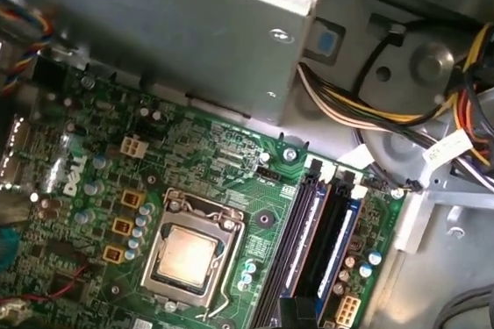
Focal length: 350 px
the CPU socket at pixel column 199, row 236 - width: 0.051 meters
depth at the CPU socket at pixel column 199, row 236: 0.216 meters
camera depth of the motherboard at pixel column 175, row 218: 0.215 meters
